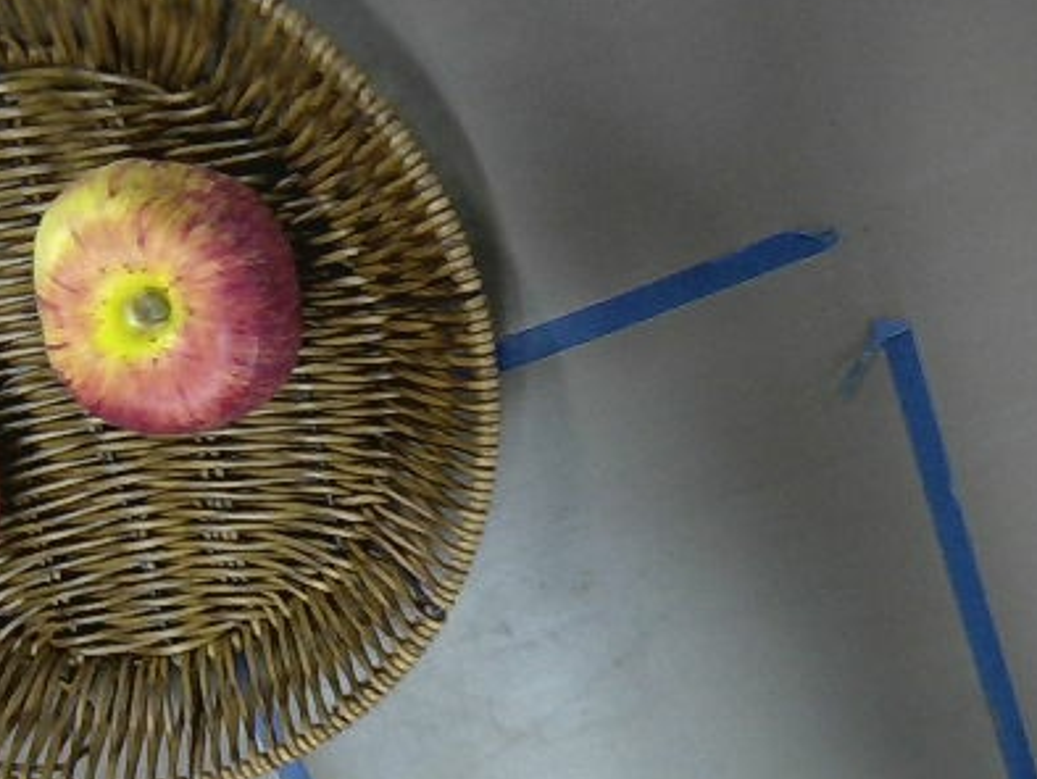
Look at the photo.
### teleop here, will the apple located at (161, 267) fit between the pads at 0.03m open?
no

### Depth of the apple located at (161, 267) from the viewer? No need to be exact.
about 31cm

